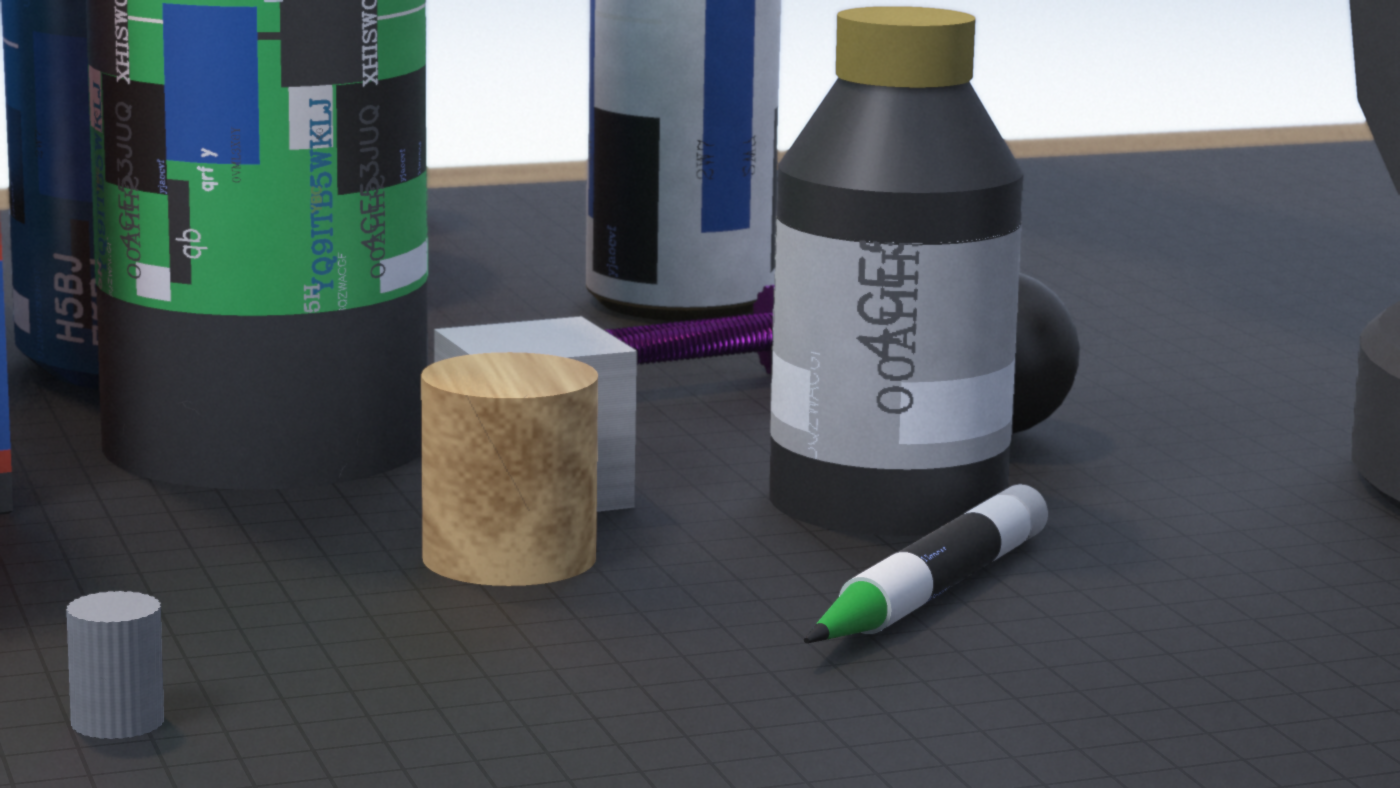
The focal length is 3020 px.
The cap located at (115, 664) nearer to the lens than the bottle located at (895, 285)?
=> yep
The surface at (403, 174) nearer to the lens than the surface at (749, 153)?
=> yep
The marker located at (933, 564) nearer to the lens than the surface at (580, 162)?
=> yep
What's the camera's distance to the cylinder located at (509, 468) (cm)? Round it. Just the number.
=> 61
Judging from the image, how far is the cap located at (115, 664) from the bottle located at (895, 285) (cm)? Round it. Just the number.
=> 19
What distance separates the surface at (920, 59) from the camera (cm)? Round it. Just the number.
=> 63
